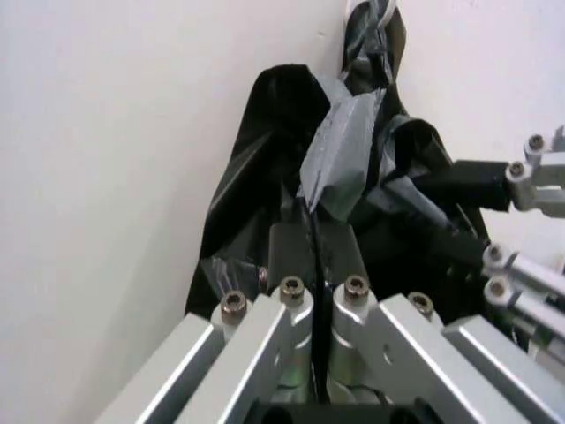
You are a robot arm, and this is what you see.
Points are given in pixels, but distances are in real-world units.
The spot at pixel (26, 28) and the spot at pixel (76, 245) sit about 12.3 centimetres from each other.
Looking through the camera, the spot at pixel (76, 245) is about 23.8 centimetres away.
As far as I can tell, the spot at pixel (200, 16) is 23.5 centimetres from the camera.
Along the camera's viewing axis, the spot at pixel (380, 30) is 25.7 centimetres out.
Of the spot at pixel (66, 401) and the spot at pixel (26, 28), the more distant from the viewpoint is the spot at pixel (66, 401).
The range from the camera to the spot at pixel (57, 382) is 25.6 centimetres.
The camera sees the spot at pixel (214, 62) at a depth of 24.7 centimetres.
